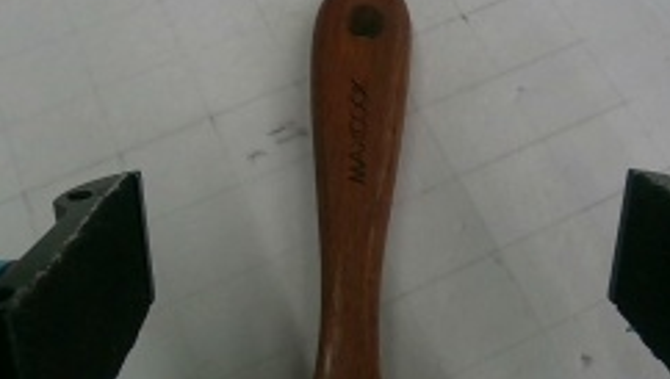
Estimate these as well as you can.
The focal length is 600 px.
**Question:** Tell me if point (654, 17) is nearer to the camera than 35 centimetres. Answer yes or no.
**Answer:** Yes.

